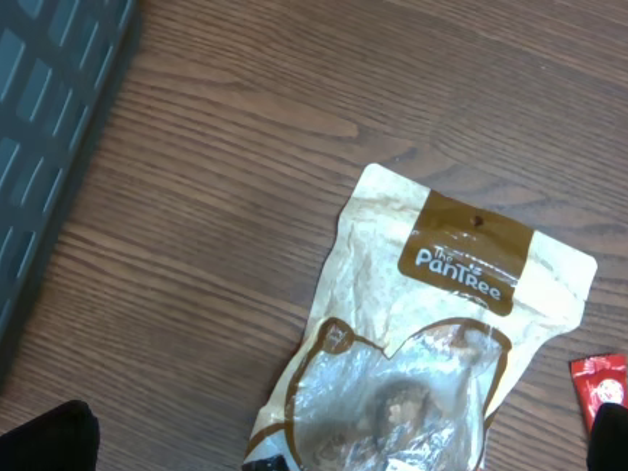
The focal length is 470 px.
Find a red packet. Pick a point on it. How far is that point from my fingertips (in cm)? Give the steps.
Where the fingertips would meet: pixel (333, 428), depth ≈ 9.5 cm
Red packet: pixel (599, 371), depth ≈ 29.3 cm
Forward = object depth - fingertip depth = 29.3 - 9.5 = 19.8 cm
Right of the fingertips ≈ 16.5 cm
Down from the fingertips ≈ 3.5 cm
Total distance = √(forward² + right² + down²) = √(19.8² + 16.5² + 3.5²) = 26.0 cm
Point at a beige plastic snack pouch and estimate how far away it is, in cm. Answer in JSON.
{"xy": [450, 289], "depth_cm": 26.8}
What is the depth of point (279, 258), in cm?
29.5
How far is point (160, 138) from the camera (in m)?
0.299
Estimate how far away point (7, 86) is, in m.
0.181
